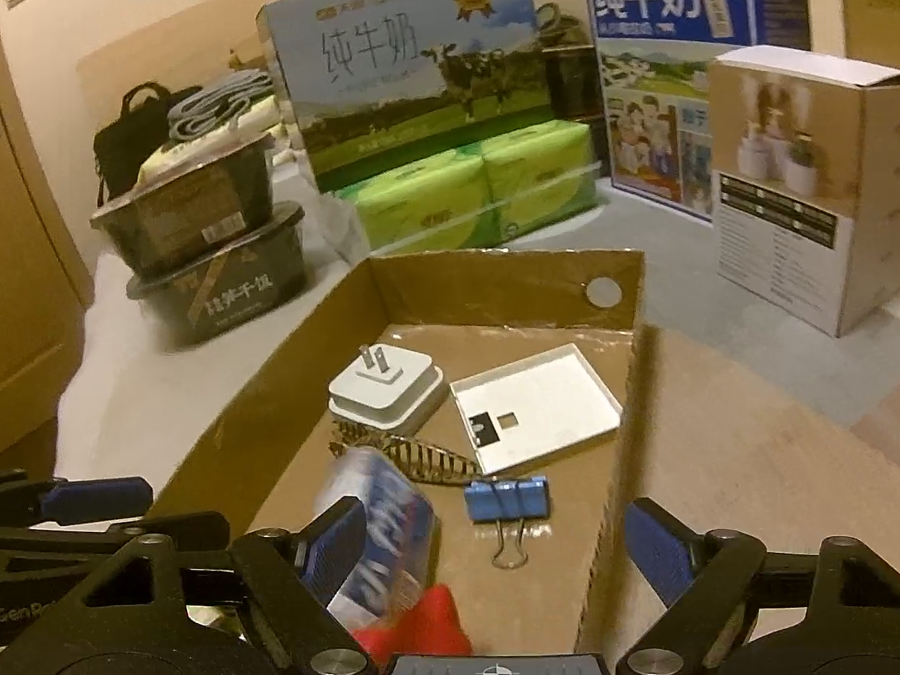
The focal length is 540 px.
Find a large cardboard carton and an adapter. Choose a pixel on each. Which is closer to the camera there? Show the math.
Large cardboard carton: at (479, 312), depth ≈ 40.3 cm
Adapter: at (390, 387), depth ≈ 32.6 cm
Comparison: 32.6 < 40.3
Closer to the camera: adapter
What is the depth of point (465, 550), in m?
0.259
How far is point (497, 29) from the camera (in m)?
0.467
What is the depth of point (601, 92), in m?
0.560
